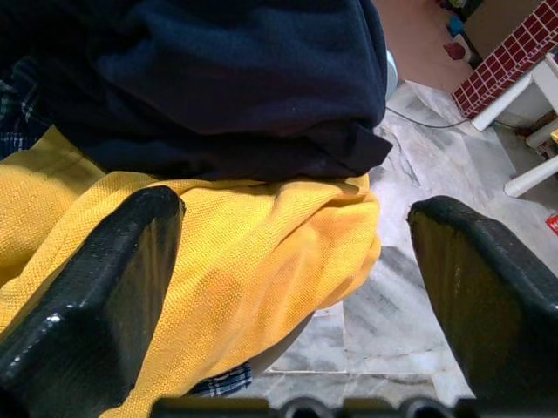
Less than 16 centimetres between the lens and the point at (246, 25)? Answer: Yes
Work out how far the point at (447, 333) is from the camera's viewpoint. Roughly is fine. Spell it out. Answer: Nine centimetres
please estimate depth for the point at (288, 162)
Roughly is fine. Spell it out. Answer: Seventeen centimetres
